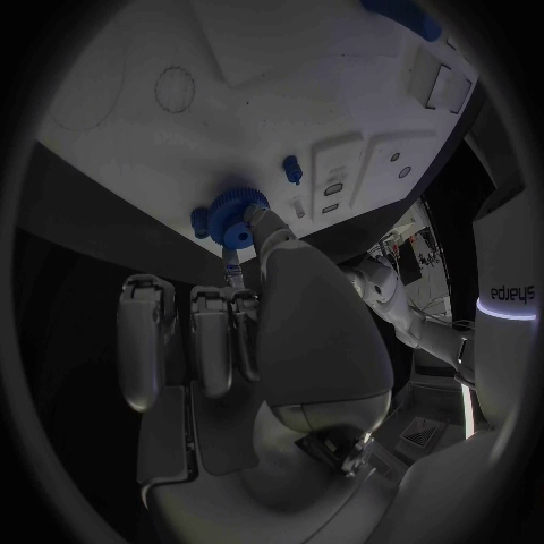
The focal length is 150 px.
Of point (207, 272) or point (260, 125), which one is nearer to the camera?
point (260, 125)

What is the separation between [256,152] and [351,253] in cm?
51.7

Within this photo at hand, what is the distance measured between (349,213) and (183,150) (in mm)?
250

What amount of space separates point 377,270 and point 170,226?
39.2cm

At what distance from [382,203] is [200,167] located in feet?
0.97

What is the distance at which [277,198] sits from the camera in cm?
16.5

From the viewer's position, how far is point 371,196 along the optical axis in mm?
197

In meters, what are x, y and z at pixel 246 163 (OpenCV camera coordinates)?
(-0.019, -0.072, 0.114)

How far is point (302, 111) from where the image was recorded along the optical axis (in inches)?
3.30

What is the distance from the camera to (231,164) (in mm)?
110

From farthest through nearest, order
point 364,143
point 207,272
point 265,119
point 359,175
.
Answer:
1. point 207,272
2. point 359,175
3. point 364,143
4. point 265,119

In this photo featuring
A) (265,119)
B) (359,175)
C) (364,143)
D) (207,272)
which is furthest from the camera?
(207,272)

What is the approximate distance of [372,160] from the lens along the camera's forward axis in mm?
126

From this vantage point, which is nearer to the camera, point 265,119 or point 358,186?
point 265,119

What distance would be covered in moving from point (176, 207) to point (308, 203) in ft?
0.51

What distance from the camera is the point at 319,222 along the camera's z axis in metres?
0.24

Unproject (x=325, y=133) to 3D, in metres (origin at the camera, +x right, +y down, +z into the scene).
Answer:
(0.047, -0.093, 0.102)

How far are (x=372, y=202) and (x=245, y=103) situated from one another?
0.24 m

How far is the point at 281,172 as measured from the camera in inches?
5.25

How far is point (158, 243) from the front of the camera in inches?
6.29

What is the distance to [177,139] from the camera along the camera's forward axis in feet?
0.25

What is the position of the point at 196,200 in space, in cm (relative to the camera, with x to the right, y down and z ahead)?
(-6.9, -5.4, 12.8)
